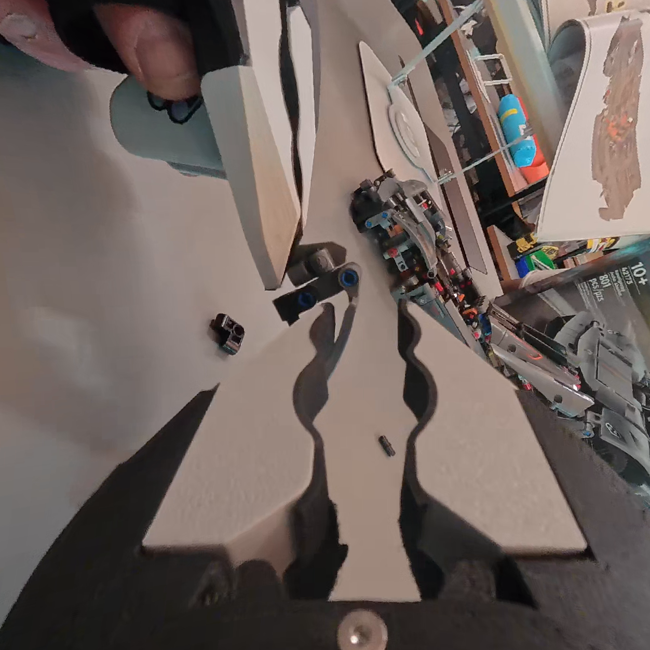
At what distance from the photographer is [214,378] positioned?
205mm

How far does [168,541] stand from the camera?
0.211 feet

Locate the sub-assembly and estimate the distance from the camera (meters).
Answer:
[315,288], 0.145 meters

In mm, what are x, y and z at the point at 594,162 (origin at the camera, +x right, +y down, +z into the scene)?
(300, -177, 442)

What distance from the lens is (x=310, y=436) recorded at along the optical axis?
0.081 metres

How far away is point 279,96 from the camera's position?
135mm

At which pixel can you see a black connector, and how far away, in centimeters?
[227, 331], 21.1 centimeters

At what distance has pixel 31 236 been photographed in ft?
0.550

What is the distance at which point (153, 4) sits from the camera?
4.64 inches

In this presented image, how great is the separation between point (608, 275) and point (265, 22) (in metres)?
0.556

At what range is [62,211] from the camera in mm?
180

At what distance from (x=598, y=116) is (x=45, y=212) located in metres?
0.493

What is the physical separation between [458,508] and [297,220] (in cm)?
10.8

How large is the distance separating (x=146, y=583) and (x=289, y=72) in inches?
6.13

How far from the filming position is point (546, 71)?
41.5 centimetres

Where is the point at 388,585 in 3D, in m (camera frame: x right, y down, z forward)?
(0.040, 0.159, 0.242)

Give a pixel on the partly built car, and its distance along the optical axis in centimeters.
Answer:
[407, 237], 38.1 centimeters
